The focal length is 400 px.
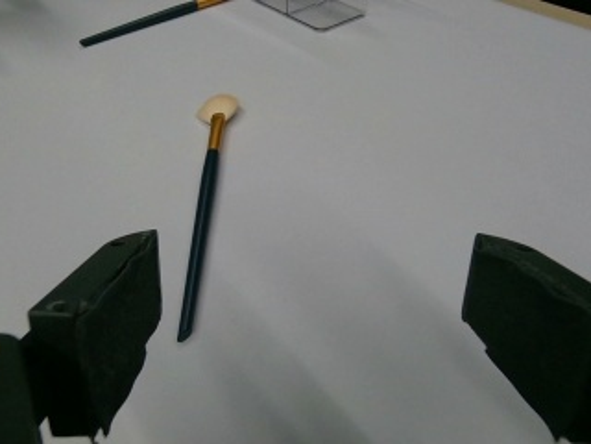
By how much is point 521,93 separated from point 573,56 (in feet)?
0.26

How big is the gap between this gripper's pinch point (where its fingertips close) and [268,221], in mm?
86

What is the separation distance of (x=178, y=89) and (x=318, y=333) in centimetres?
19.9

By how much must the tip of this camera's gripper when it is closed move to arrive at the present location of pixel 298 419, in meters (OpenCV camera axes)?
(-0.002, 0.061, 0.026)

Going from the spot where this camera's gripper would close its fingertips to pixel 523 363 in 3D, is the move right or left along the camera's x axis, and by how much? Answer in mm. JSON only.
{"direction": "right", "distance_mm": 42}

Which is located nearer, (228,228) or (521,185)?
(228,228)

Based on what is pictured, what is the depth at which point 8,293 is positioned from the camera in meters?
0.17

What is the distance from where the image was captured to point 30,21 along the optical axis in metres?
0.34

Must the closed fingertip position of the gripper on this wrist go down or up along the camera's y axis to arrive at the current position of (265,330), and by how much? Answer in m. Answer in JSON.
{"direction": "down", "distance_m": 0.037}

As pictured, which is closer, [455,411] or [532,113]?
[455,411]

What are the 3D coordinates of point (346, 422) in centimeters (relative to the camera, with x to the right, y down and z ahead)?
(1.7, 6.9, 13.8)

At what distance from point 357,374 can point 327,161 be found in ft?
0.39

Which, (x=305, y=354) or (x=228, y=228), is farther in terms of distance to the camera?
(x=228, y=228)

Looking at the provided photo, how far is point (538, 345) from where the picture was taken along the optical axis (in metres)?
0.08

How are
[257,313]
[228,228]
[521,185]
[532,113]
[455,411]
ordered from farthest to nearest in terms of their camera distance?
[532,113]
[521,185]
[228,228]
[257,313]
[455,411]

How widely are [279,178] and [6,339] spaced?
0.17m

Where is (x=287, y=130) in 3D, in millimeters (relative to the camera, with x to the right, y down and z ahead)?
(-5, -56, 246)

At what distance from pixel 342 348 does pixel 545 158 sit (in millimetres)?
170

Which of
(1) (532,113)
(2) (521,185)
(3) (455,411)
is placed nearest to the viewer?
(3) (455,411)

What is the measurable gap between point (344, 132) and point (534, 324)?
183 mm

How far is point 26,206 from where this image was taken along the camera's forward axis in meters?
0.20

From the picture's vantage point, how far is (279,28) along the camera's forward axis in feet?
1.10

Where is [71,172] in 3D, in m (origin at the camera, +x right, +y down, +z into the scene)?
(-0.125, -0.027, 0.216)

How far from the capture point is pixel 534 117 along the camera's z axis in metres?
0.26

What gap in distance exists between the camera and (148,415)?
5.40 inches

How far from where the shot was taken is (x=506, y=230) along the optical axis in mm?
199

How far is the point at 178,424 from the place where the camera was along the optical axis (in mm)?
136
